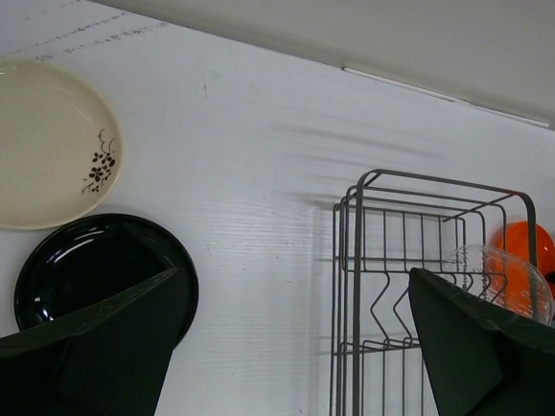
Looking at this shot, are the fingertips on the left side of the rack at (x=399, y=220)?
yes
As the image shows it, is the rack at (x=399, y=220) left or right of the black plate at (x=101, y=254)?
right
With respect to the rack at (x=399, y=220), where is the black plate at (x=101, y=254) in depth from the camera: farther or closer?
closer
